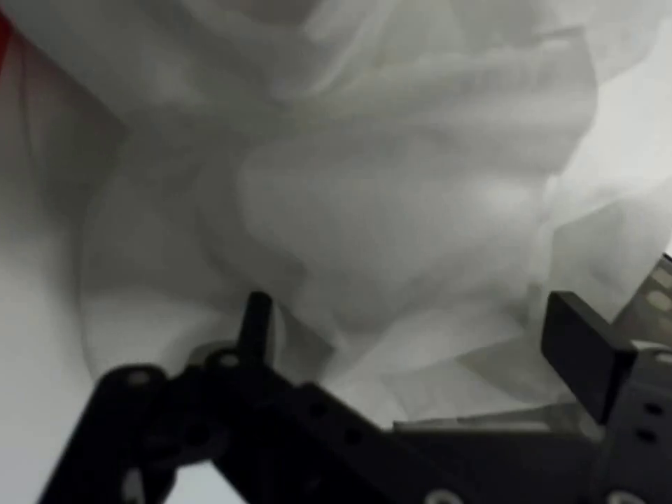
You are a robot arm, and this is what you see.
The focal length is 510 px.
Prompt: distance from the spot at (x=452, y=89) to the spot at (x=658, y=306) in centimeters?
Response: I get 9.5 centimeters.

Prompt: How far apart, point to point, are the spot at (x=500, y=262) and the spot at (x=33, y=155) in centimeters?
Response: About 14.4 centimeters, straight-line.

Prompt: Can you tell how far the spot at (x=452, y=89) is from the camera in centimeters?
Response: The camera is 14.1 centimeters from the spot at (x=452, y=89).

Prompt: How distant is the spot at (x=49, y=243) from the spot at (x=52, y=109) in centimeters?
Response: Straight line: 4.6 centimeters.

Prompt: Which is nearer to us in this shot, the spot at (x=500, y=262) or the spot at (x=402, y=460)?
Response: The spot at (x=402, y=460), it seems.

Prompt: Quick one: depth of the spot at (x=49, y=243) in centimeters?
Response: That's 16.6 centimeters.

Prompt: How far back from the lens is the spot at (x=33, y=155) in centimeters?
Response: It's roughly 15.0 centimeters from the lens.

